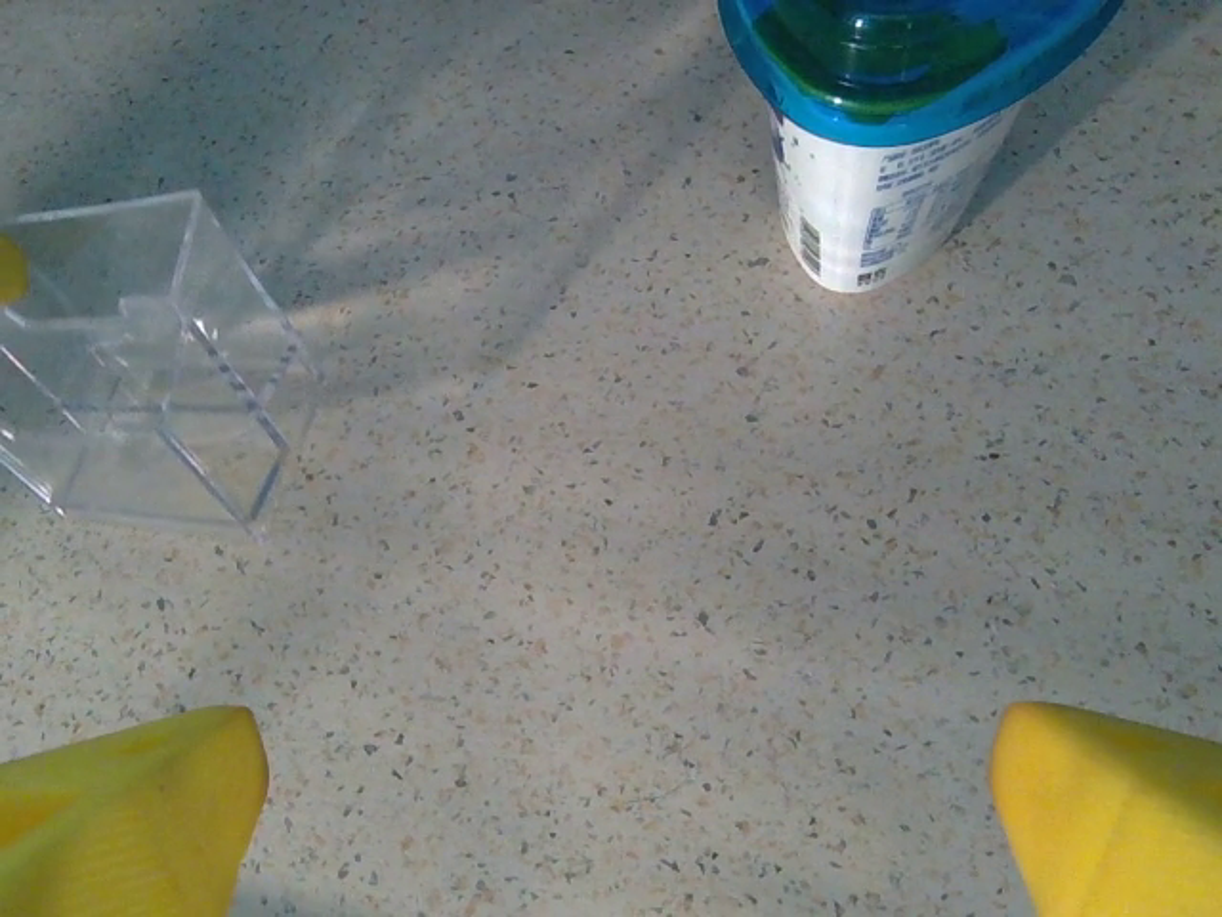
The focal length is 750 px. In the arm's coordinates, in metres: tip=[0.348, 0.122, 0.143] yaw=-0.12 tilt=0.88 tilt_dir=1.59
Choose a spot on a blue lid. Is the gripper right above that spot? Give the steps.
Blue lid: pixel (867, 71)
Where the gripper would land: (698, 767)
Gap right in the image ≈ 0.052 m
Gap up in the image ≈ 0.140 m
Image right, in the arm's axes = (cos(yaw), sin(yaw)) = (cos(-0.12), sin(-0.12)) = (0.993, -0.120)
Image up, in the arm's axes = (-sin(yaw), cos(yaw)) = (0.120, 0.993)
Move = gap right · image right + gap up · image up = 0.052 · (0.993, -0.120) + 0.140 · (0.120, 0.993) = (0.068, 0.133) m
Target = tip + move = (0.348, 0.122) + (0.068, 0.133) = (0.416, 0.255) m
Length of the move = √(0.068² + 0.133²) = 0.149 m
Lined up (within 0.02 m)? 0.149 ≥ 0.02, so no
